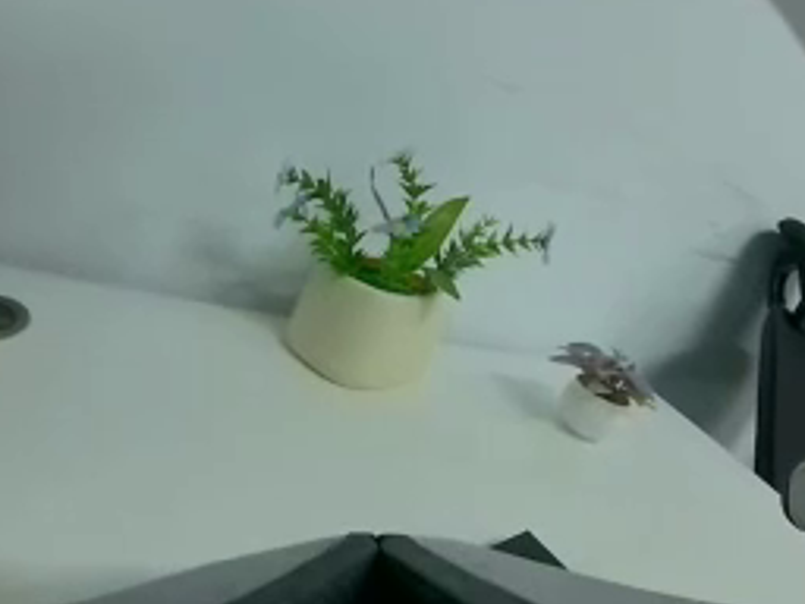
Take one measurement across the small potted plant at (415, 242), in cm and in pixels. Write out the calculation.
Actual span ≈ 16.5 cm
Opposite edges: (409, 154), (425, 364)
Span in pixels = √((425 - 409)² + (364 - 154)²) = 211 px
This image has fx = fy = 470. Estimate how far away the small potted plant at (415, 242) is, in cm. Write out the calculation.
Depth = focal length × actual span / span in pixels = 470 × 16.5 / 211 = 36.8 cm
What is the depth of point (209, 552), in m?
0.186
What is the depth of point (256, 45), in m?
0.342
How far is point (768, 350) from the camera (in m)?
0.514
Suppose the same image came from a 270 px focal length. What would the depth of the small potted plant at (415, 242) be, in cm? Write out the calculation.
Depth = focal length × actual span / span in pixels = 270 × 16.5 / 211 = 21.1 cm
